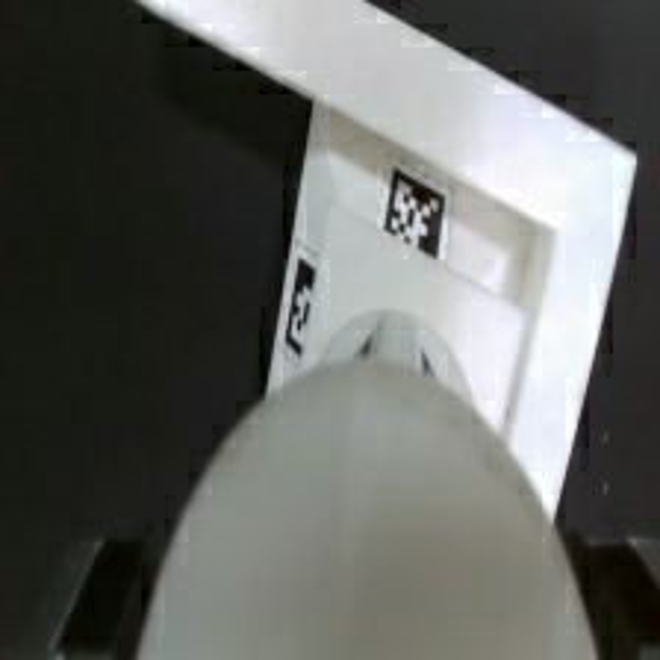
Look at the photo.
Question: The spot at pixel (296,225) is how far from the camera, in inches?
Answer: 7.2 in.

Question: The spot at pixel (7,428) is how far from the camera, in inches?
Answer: 8.2 in.

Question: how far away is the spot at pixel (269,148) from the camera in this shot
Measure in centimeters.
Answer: 18.9 cm.

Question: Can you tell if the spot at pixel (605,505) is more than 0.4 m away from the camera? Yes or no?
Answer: No.

